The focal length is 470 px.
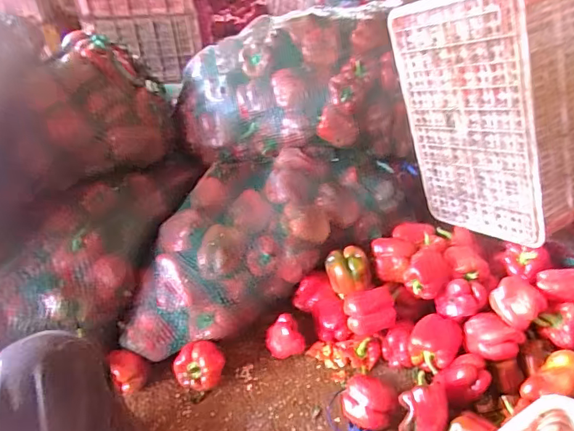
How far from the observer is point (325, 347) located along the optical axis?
0.996m

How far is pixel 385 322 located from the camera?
961mm

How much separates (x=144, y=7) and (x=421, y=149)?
1.500m

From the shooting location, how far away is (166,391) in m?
0.955

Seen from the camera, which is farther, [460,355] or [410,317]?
[410,317]

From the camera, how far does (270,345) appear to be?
39.12 inches

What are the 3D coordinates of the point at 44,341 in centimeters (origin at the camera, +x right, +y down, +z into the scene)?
(-24.4, 12.9, 49.6)

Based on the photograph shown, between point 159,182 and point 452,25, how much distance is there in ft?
2.463

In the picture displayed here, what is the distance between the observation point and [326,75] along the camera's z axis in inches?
45.28

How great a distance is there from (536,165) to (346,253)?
42.4 cm

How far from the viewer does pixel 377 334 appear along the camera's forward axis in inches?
39.08

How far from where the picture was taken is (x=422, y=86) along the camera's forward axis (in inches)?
41.08

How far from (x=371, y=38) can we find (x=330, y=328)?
689 millimetres

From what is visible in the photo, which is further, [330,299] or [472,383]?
[330,299]

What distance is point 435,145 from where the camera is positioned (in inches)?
42.28

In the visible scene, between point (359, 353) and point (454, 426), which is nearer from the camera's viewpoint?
point (454, 426)

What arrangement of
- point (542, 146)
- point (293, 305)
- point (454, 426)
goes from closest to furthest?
point (454, 426), point (542, 146), point (293, 305)

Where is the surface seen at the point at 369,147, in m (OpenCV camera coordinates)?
(0.205, -0.165, 1.166)

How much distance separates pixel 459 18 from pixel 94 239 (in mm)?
820

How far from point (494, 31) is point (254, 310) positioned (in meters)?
0.744

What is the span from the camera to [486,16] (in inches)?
32.83

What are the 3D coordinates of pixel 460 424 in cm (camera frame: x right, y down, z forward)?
(30.3, 36.6, 76.8)

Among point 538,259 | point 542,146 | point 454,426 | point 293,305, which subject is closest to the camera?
point 454,426
